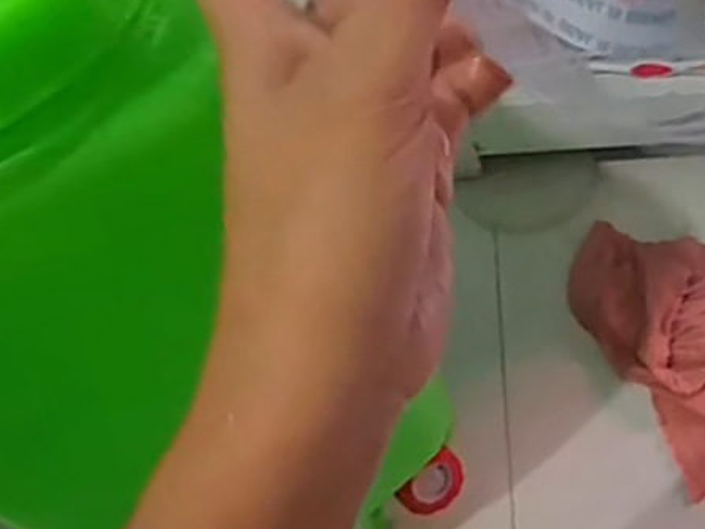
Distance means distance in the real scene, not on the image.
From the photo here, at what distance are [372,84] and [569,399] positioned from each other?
1.407 feet

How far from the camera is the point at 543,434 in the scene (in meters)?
0.57

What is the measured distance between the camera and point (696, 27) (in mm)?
215

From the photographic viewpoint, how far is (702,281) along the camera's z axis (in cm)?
57.7

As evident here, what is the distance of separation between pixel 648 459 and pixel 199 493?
0.41 metres

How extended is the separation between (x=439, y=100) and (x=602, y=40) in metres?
0.05

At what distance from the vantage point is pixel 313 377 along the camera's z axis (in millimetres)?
195

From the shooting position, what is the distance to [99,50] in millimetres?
253

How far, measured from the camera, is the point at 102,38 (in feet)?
0.83

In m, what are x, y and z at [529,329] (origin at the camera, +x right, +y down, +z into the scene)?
(0.121, 0.045, 0.616)

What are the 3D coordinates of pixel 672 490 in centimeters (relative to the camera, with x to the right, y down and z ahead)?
(19.5, 14.1, 53.1)

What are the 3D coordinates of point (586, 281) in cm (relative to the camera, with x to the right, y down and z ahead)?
(16.1, 1.2, 61.0)

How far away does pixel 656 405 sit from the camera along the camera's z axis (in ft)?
1.81

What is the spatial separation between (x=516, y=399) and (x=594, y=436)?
58 millimetres

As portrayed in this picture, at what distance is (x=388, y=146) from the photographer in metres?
0.19

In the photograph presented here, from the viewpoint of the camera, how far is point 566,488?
1.798 ft
